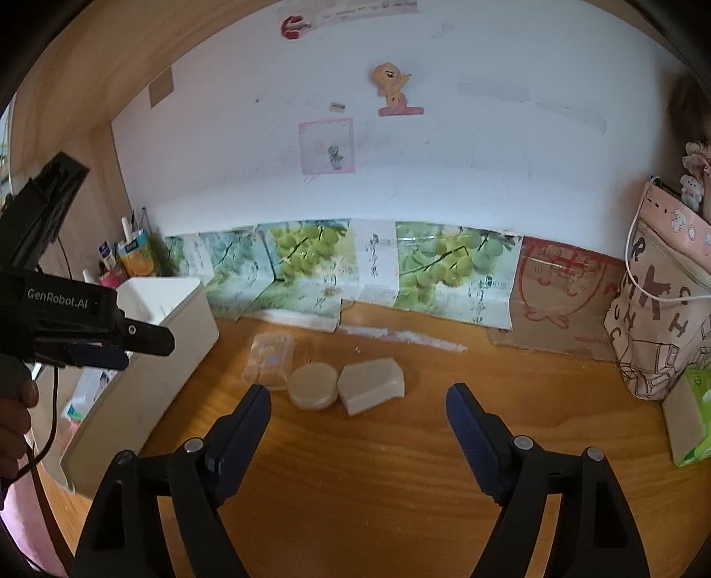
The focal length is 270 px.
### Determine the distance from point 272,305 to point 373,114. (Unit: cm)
Somewhere around 29 cm.

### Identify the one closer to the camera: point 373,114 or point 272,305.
Closer: point 373,114

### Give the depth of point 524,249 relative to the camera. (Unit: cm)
Close to 28 cm.

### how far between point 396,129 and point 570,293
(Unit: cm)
I'd say 30 cm.

